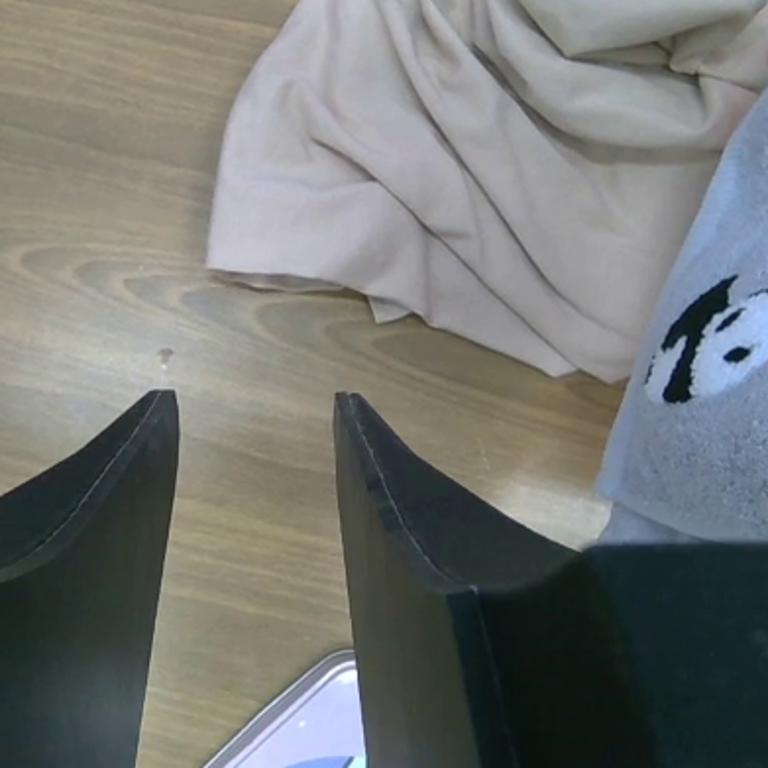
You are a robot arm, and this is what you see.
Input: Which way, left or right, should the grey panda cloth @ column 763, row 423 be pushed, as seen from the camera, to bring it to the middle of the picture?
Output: left
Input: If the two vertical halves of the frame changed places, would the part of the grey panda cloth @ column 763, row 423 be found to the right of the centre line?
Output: no
